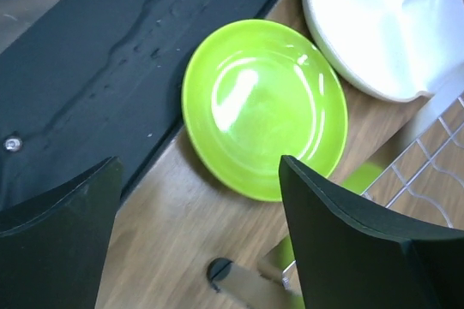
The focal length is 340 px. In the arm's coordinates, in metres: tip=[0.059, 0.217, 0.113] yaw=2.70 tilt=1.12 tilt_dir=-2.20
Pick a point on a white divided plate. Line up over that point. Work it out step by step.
White divided plate: pixel (384, 8)
Spot straight below the gripper: (152, 177)
Gap right in the image ≈ 0.215 m
Gap up in the image ≈ 0.163 m
Image right, in the arm's axes = (cos(yaw), sin(yaw)) = (cos(2.70), sin(2.70)) = (-0.904, 0.427)
Image up, in the arm's axes = (-sin(yaw), cos(yaw)) = (-0.427, -0.904)
Move = gap right × image right + gap up × image up = 0.215 × (-0.904, 0.427) + 0.163 × (-0.427, -0.904) = (-0.264, -0.056) m
Target = tip + move = (0.059, 0.217) + (-0.264, -0.056) = (-0.205, 0.161) m
Length of the move = √((-0.264)² + (-0.056)²) = 0.270 m
Lined up already (within 0.02 m)? 0.270 ≥ 0.02, so no
